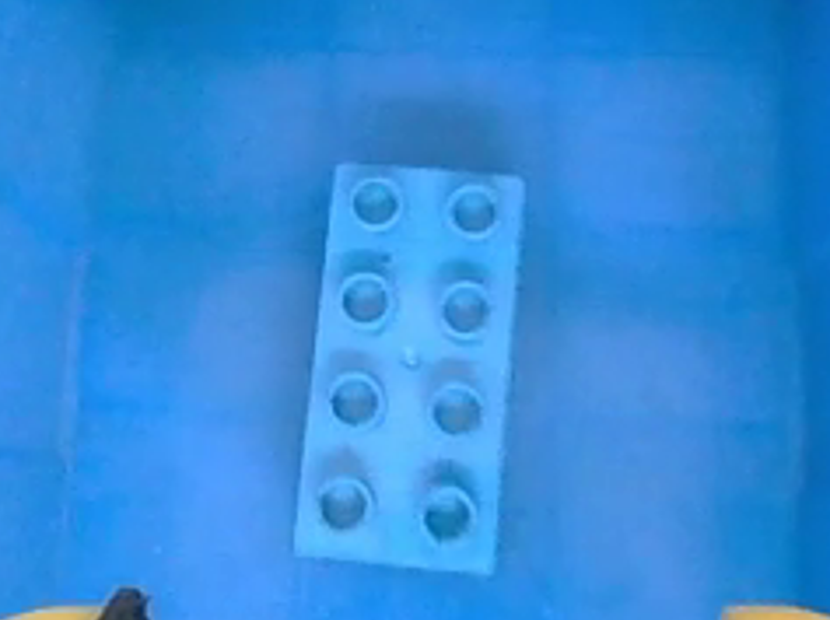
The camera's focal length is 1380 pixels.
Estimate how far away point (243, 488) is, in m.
0.237
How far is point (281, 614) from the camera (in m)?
0.232
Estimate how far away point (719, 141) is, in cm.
24.7
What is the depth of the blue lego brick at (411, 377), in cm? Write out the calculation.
Actual span ≈ 6.2 cm
Edge pixels: (393, 566), (431, 168)
Apparent span = √((431 - 393)² + (566 - 168)²) = 400 px
Distance from the camera = focal length × actual span / apparent span = 1380 × 6.2 / 400 = 21.4 cm
